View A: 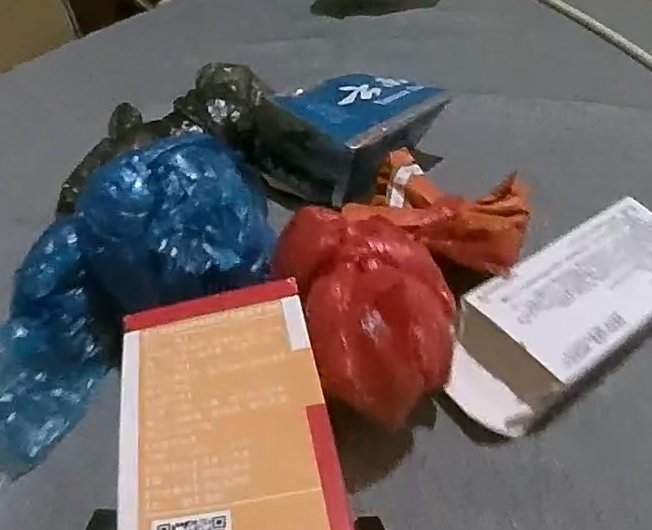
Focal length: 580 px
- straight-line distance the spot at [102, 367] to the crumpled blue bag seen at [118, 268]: 46mm
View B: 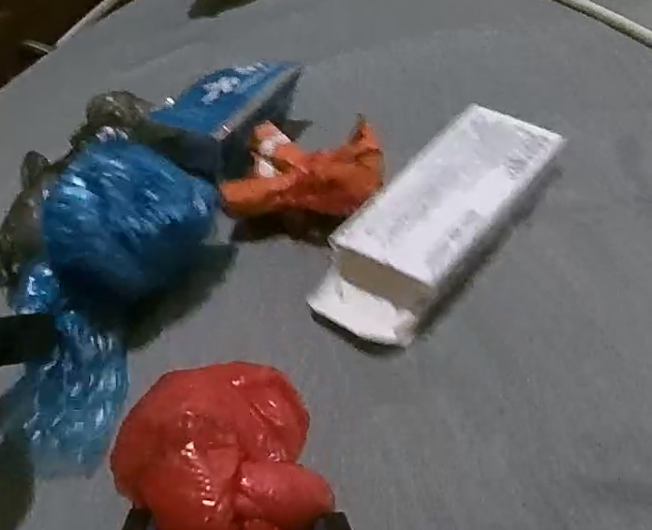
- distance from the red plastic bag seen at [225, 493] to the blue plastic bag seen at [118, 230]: 129mm
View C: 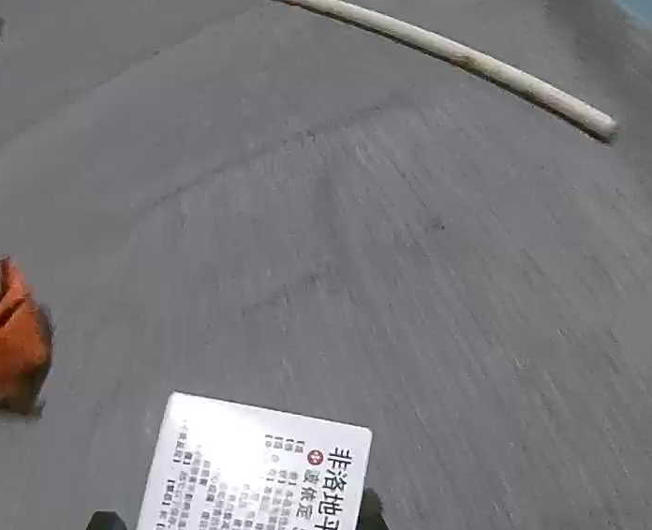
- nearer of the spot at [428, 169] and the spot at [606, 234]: The spot at [606, 234]
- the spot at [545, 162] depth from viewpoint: 195mm
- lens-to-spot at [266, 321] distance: 182mm
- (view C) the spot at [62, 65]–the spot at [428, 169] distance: 243mm
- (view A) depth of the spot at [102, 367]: 200mm
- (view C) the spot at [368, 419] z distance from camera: 157mm
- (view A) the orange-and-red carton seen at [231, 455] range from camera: 106mm
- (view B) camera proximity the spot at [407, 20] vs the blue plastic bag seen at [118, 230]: The blue plastic bag seen at [118, 230]
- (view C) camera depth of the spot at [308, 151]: 221mm
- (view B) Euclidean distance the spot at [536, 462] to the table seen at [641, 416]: 38mm
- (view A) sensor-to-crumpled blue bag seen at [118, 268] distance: 179mm
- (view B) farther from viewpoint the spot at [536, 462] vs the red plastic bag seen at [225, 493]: The spot at [536, 462]
